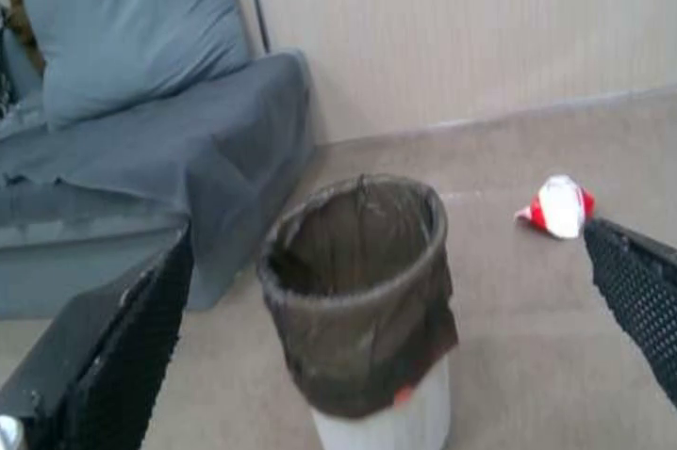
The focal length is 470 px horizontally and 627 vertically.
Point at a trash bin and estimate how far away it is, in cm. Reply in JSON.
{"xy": [354, 271], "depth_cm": 64.5}
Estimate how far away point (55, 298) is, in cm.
114.3
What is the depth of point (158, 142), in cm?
97.1
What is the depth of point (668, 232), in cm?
82.3
